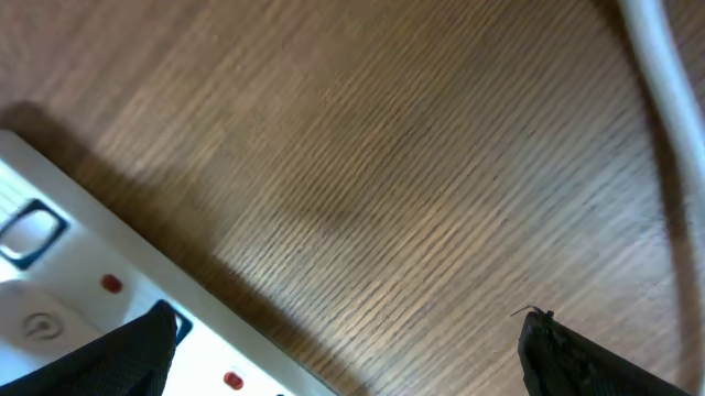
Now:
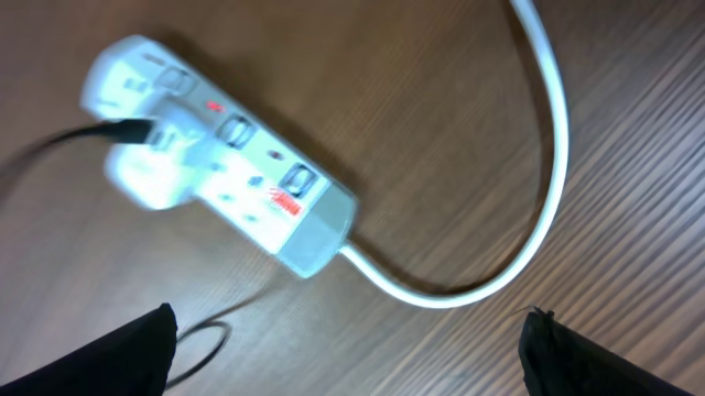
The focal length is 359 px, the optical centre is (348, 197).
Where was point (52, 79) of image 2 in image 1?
out of view
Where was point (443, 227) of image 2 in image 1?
out of view
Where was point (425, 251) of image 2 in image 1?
out of view
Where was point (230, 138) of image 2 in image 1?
hidden
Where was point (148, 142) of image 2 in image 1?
out of view
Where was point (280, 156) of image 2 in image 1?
[242, 383]
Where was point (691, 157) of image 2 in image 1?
out of view
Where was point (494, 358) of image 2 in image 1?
out of view
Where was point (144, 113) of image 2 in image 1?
out of view
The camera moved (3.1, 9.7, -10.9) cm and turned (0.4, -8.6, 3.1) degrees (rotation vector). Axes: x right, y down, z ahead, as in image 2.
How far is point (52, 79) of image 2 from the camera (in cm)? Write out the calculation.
Same point in image 1: out of view, so can't triangulate
Depth by eye ≈ 28.6 cm
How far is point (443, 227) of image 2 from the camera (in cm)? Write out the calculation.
Same point in image 1: out of view, so can't triangulate
Depth by eye ≈ 24.8 cm
